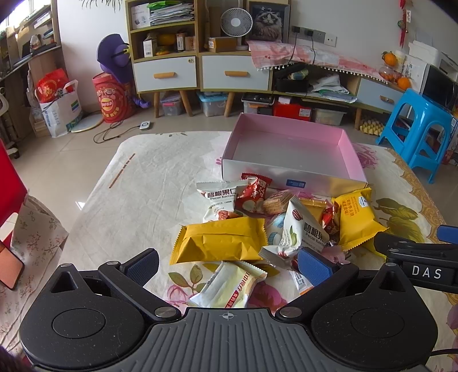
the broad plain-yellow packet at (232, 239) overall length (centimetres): 11.4
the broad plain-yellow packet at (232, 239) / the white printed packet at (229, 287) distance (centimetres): 5.5
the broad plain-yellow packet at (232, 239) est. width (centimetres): 4.8
